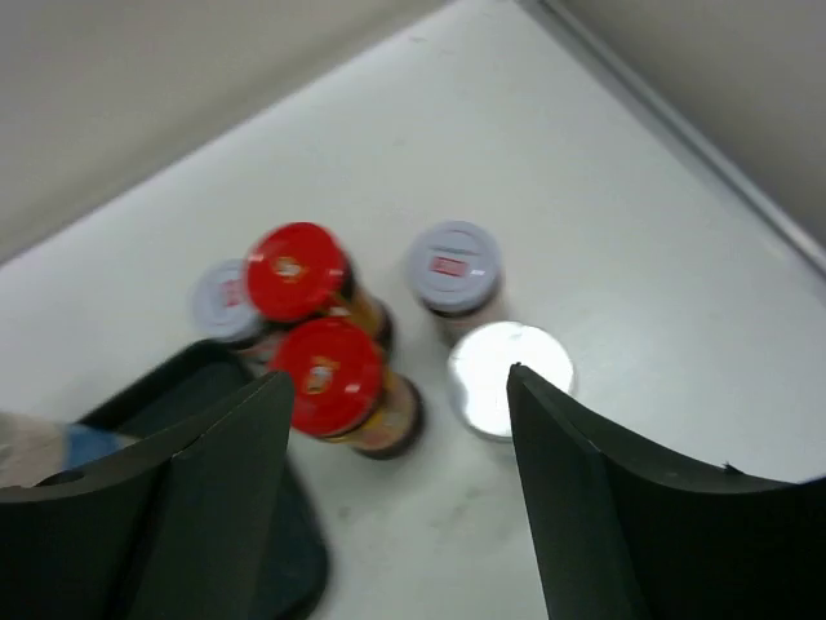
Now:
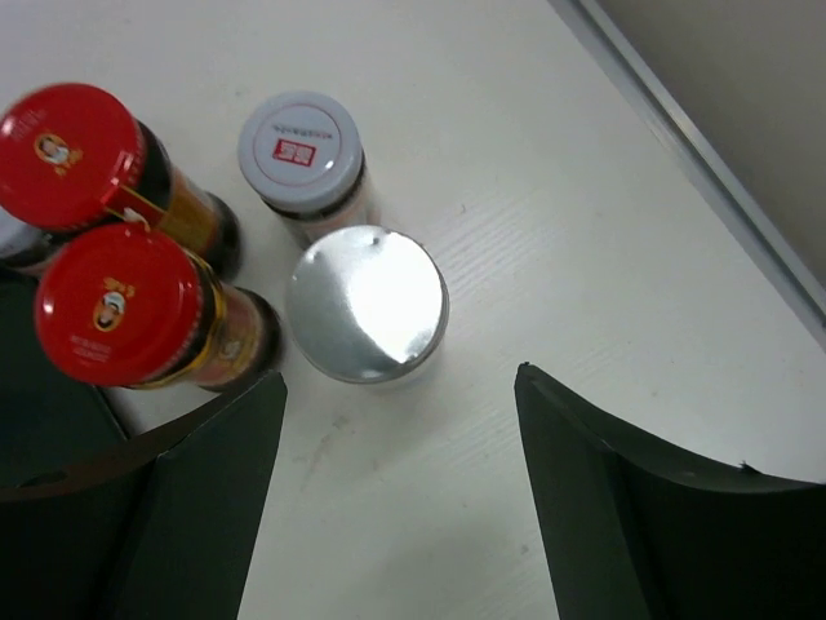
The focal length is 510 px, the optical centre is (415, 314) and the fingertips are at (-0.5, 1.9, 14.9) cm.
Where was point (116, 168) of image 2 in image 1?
[328, 279]
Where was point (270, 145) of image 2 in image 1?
[428, 261]
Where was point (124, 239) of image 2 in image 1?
[329, 329]
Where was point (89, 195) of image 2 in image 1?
[308, 298]
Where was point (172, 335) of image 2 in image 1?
[359, 400]
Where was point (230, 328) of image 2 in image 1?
[394, 401]
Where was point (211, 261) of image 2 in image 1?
[384, 348]
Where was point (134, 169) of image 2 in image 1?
[340, 280]
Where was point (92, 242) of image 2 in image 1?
[308, 330]
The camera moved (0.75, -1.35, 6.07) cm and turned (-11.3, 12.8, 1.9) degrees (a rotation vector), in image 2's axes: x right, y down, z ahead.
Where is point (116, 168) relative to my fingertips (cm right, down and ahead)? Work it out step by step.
Same point in image 1: (328, 279)
Lens distortion: small
With the camera's turn undone = (328, 279) rotated by (11.3, -12.8, -1.9) degrees = (195, 174)
Disparity in x = 195 − 116 = 79 px
Pixels from centre = 195 − 415 = -220 px
Depth = (focal length × move right − pixels from centre × move ahead) ÷ disparity = (510 × 0.75 − (-220) × 6.07) ÷ 79 = (382.5 − (-1335.4)) ÷ 79 = 1717.9 ÷ 79 = 21.7 cm
Right of the camera = (x − centre x) × depth ÷ focal length = (116 − 415) × 21.7 ÷ 510 = -12.7 cm
Down from the camera = (y − centre y) × depth ÷ focal length = (168 − 314) × 21.7 ÷ 510 = -6.2 cm
From the fingertips = (right, down, depth) − fingertips = (-12.7, -6.2, 21.7) − (-0.5, 1.9, 14.9) = (-12.2, -8.1, 6.8) cm
If I closed now, would that point be between the fingertips? no
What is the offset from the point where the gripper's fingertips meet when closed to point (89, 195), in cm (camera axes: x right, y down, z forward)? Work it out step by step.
Same point in image 1: (308, 298)
Lens distortion: small
With the camera's turn undone = (308, 298) rotated by (11.3, -12.8, -1.9) degrees = (174, 196)
Disparity in x = 174 − 89 = 85 px
Pixels from centre = 174 − 415 = -241 px
Depth = (focal length × move right − pixels from centre × move ahead) ÷ disparity = (510 × 0.75 − (-241) × 6.07) ÷ 85 = (382.5 − (-1462.87)) ÷ 85 = 1845.37 ÷ 85 = 21.7 cm
Right of the camera ≈ -14.1 cm
Down from the camera ≈ -5.1 cm
From the fingertips = (right, down, depth) − fingertips = (-14.1, -5.1, 21.7) − (-0.5, 1.9, 14.9) = (-13.6, -7.0, 6.8) cm
If I closed now, would that point be between the fingertips? no
